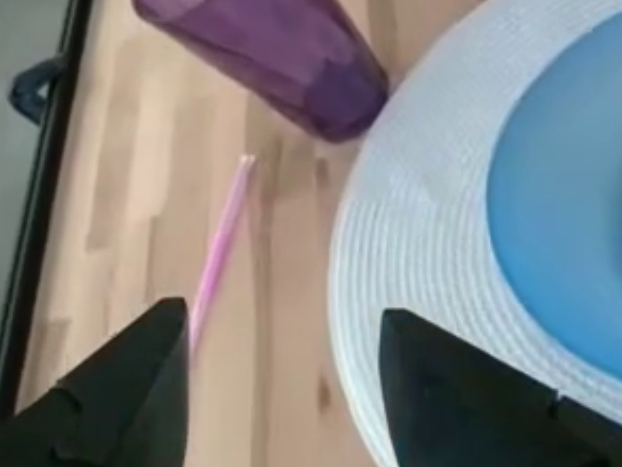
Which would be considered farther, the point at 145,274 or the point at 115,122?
the point at 115,122

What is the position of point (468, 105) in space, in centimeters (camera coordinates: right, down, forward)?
(8.9, -7.4, 40.7)

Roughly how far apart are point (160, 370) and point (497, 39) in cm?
37.7

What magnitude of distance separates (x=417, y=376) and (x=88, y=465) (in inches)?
1.83

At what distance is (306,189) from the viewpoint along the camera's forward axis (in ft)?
1.466

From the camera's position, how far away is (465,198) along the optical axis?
1.262 feet

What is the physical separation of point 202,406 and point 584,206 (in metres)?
0.244

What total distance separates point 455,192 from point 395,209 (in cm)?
3.5

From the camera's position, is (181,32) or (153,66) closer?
(181,32)

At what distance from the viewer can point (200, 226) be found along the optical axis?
1.596 ft

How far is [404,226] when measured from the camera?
1.305ft

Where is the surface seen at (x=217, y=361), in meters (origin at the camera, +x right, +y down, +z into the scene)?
(-0.060, 0.081, 0.431)

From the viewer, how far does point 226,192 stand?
1.597ft

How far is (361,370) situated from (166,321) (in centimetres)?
28.9

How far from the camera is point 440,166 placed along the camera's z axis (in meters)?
0.400

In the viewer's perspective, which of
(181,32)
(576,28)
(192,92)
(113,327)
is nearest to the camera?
(181,32)

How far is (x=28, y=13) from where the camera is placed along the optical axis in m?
2.821

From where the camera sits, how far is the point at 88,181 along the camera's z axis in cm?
58.3

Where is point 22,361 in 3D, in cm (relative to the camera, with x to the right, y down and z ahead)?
(-23.3, 10.4, 53.2)

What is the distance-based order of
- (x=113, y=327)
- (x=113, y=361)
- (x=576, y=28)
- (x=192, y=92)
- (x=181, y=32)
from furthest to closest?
(x=192, y=92) > (x=113, y=327) > (x=576, y=28) > (x=181, y=32) > (x=113, y=361)

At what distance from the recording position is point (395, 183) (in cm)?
41.1

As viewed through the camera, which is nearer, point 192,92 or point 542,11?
point 542,11

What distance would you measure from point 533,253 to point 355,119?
16.7cm
